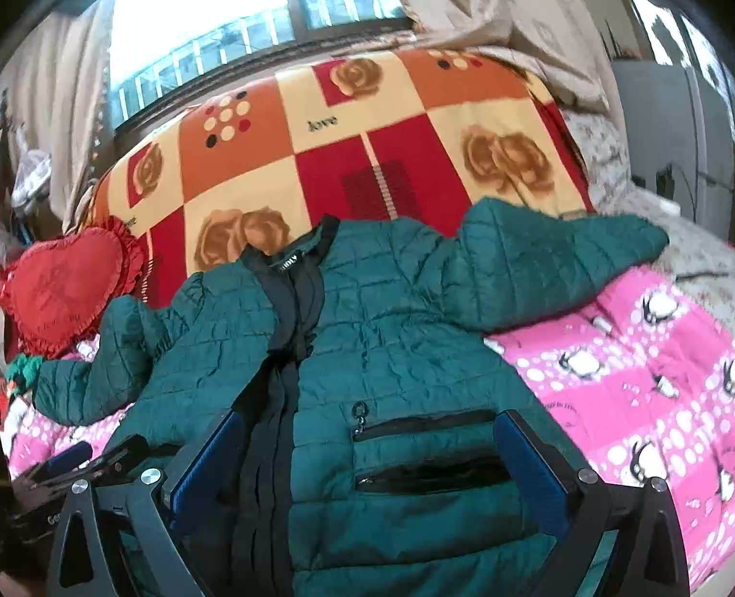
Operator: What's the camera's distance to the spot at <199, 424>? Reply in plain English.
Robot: The spot at <199, 424> sits 9.2 in from the camera.
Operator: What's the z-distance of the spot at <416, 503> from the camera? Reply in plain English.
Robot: From the lens, the spot at <416, 503> is about 5.7 in away.
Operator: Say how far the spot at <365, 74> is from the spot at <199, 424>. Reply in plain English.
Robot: distance from the spot at <365, 74> to the spot at <199, 424> is roughly 25.8 in
